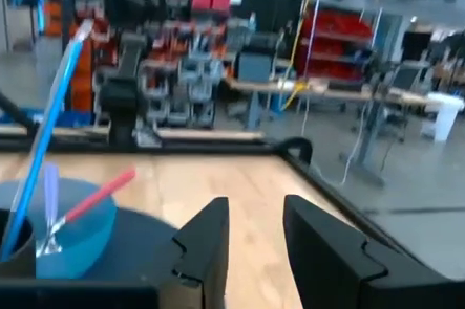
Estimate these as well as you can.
* **the lilac handle L/R of the fingertips:** left
* **jaw tips to the lilac handle forward along the gripper's pointing direction (centimeters):** 29.8
